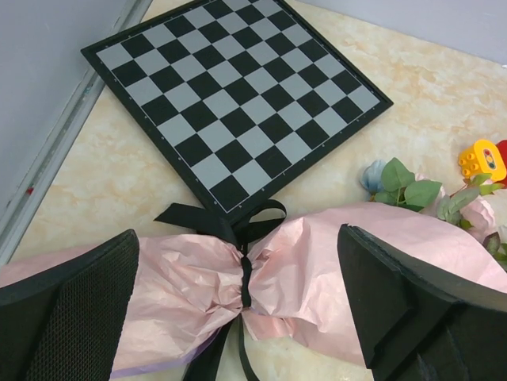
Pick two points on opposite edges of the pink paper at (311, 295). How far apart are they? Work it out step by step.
Physical span ≈ 13.3 cm
Edge pixels: (299, 217), (321, 352)
Apparent span = sqrt((321 - 299)^2 + (352 - 217)^2) = 137 px
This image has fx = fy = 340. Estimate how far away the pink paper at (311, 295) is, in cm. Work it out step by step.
Depth = focal length * physical span / apparent span = 340 * 13.3 / 137 = 33.0 cm
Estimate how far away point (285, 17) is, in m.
0.537
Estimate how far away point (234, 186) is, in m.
0.410
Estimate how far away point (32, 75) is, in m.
0.396
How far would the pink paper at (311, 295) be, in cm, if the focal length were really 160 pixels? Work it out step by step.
Depth = focal length * physical span / apparent span = 160 * 13.3 / 137 = 15.5 cm
